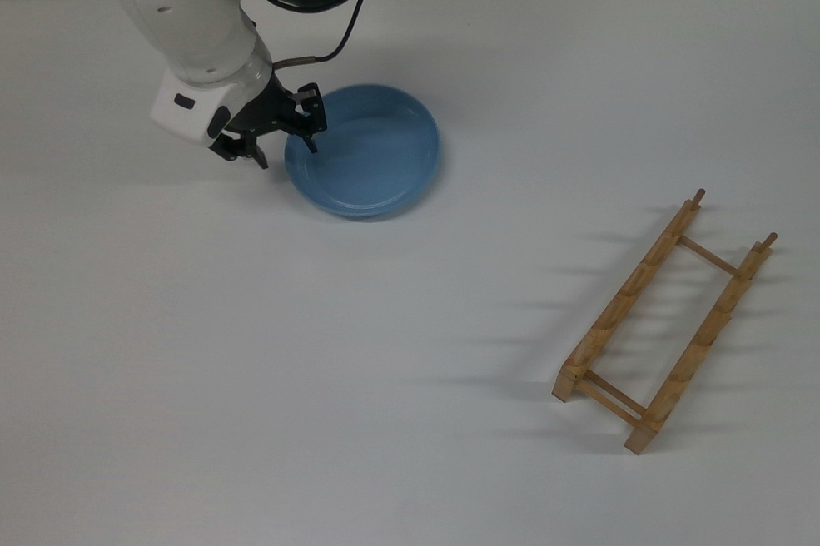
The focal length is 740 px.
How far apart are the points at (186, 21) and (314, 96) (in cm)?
22.2
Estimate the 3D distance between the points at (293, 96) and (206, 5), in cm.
21.1
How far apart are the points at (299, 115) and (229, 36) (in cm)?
21.6
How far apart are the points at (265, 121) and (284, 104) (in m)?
0.04
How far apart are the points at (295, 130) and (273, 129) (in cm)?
2.4
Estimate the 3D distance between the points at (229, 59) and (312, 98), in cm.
15.2
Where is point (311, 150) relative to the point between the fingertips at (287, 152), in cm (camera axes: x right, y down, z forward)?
3.2, -0.2, -0.8
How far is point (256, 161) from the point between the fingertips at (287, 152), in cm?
4.0
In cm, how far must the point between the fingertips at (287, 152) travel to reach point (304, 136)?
5.5
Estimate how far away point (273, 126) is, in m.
0.83
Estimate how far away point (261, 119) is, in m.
0.78
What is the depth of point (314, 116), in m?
0.85
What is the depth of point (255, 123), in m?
0.78
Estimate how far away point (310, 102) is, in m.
0.83
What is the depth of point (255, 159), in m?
0.90
